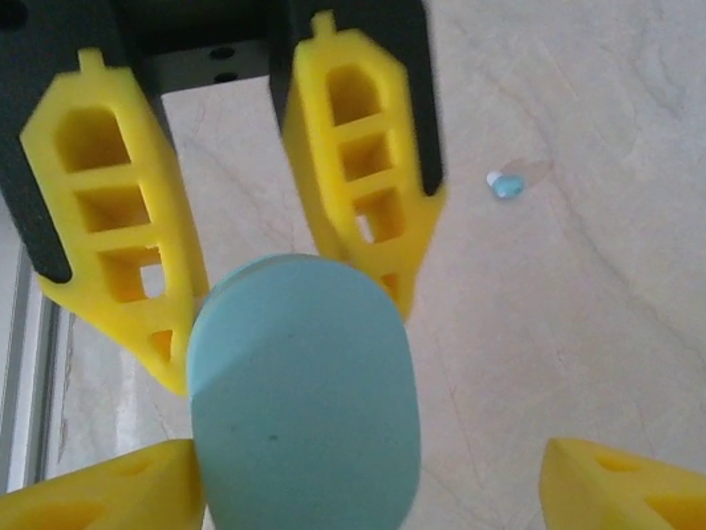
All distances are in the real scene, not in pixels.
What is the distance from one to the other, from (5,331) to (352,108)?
0.348 m

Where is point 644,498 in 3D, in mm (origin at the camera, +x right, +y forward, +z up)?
(38, 67, -31)

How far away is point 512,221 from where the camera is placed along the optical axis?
38.5 cm

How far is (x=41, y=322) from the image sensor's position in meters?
0.355

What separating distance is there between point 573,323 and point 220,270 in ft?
0.825

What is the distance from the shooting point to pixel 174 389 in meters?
0.103

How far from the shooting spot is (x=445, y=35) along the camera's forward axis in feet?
1.427

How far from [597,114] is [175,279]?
1.354 ft

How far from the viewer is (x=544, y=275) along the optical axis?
1.224ft

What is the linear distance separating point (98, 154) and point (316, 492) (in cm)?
7.1

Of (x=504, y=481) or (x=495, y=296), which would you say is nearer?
(x=504, y=481)

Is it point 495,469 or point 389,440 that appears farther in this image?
point 495,469

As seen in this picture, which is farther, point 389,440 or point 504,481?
point 504,481

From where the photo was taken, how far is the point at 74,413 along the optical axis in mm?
337

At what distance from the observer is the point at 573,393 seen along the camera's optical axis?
34.8 centimetres

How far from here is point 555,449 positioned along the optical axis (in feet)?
0.280

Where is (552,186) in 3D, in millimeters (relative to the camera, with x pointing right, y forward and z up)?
(153, 395, 60)

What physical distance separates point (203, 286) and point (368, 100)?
4.9 centimetres

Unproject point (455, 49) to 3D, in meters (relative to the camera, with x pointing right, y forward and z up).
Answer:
(0.086, 0.431, 0.178)

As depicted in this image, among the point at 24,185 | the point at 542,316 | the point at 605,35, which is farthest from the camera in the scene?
the point at 605,35

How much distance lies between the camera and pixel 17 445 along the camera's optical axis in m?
0.330

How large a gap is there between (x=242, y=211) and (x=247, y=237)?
20 mm

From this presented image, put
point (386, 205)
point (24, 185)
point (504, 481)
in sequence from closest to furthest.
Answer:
point (24, 185) < point (386, 205) < point (504, 481)
